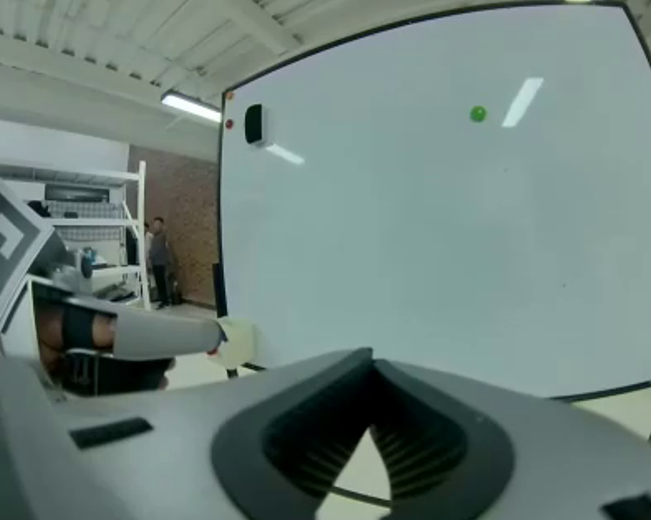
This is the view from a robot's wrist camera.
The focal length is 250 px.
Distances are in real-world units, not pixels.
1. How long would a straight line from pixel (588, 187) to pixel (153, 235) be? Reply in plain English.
The direct distance between pixel (588, 187) and pixel (153, 235) works out to 505.2 centimetres.
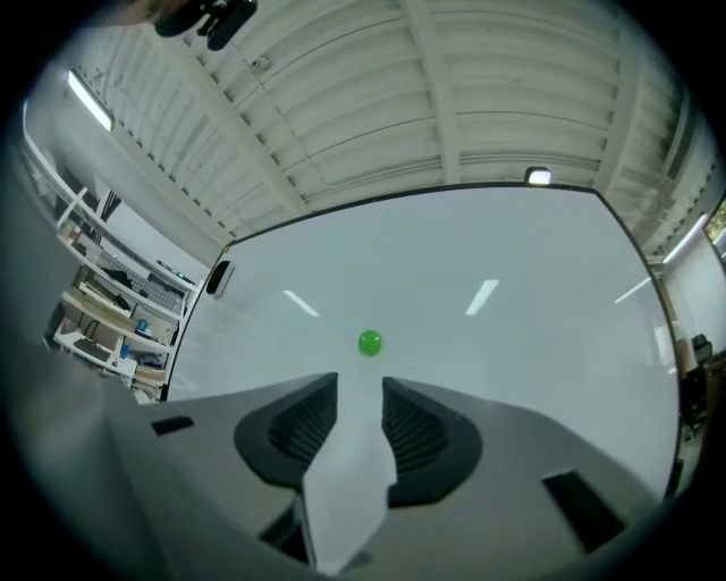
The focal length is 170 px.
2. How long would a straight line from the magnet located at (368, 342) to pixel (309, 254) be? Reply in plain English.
The direct distance between the magnet located at (368, 342) and pixel (309, 254) works out to 22.9 centimetres.
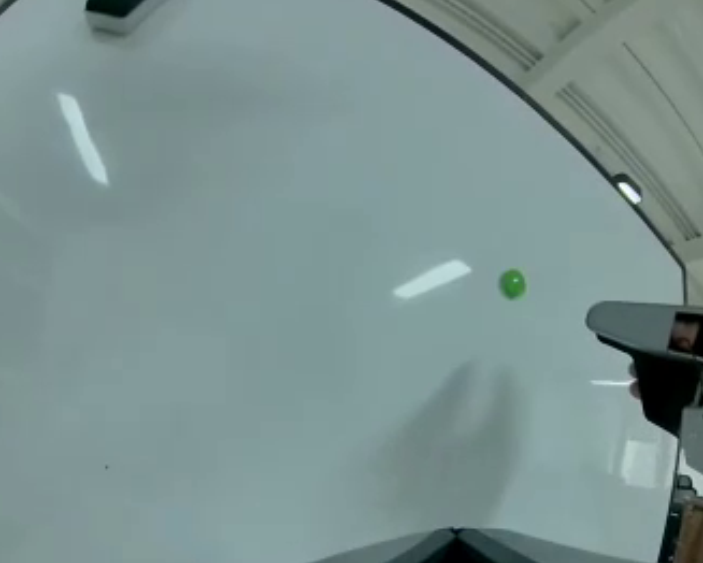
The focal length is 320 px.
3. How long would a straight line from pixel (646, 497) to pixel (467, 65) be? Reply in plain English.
The direct distance between pixel (646, 497) and pixel (467, 65) works out to 73.5 centimetres.
